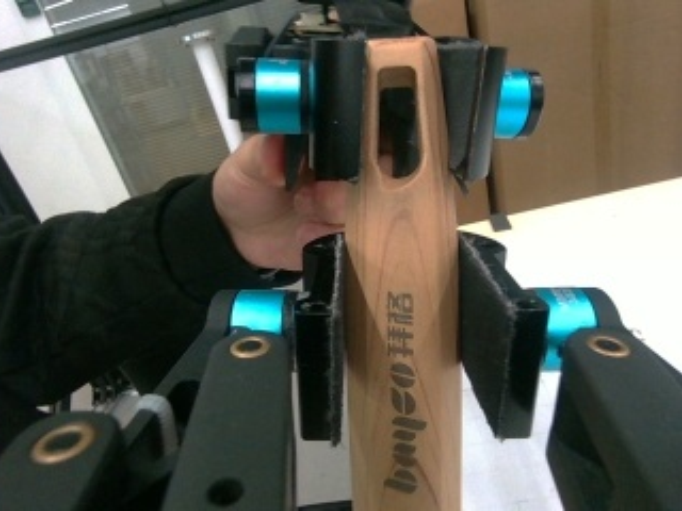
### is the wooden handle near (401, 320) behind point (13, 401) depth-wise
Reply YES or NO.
NO

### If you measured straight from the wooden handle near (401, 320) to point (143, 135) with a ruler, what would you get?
~230.3 cm

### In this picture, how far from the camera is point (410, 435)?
It's roughly 9.1 cm from the lens.

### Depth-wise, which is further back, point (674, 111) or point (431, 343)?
Point (674, 111), it's more distant.

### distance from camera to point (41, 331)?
I'd estimate 33.9 cm.

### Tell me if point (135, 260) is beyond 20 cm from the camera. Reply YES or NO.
YES

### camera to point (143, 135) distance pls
That's 212.7 cm.

